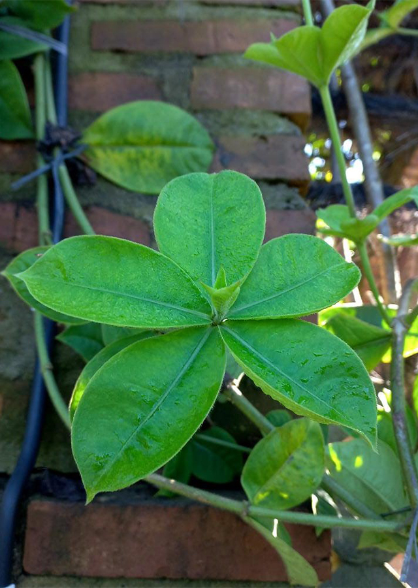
### open gripper how much for the sunlit leaf seen at (115, 284)? (Unit: m)
0.043 metres

### How far does the red brick seen at (157, 543) extend at its longest? (Unit: m)
0.210 metres

### Could you tell me how long the sunlit leaf seen at (115, 284) is in the real world? (Unit: m)
0.100 metres

### From the camera's point of view, is the sunlit leaf seen at (115, 284) or the plant stem seen at (268, 513) farther away?
the plant stem

### how far between the red brick seen at (157, 543) and the plant stem seen at (268, 513)
(Unit: m)
0.103 metres

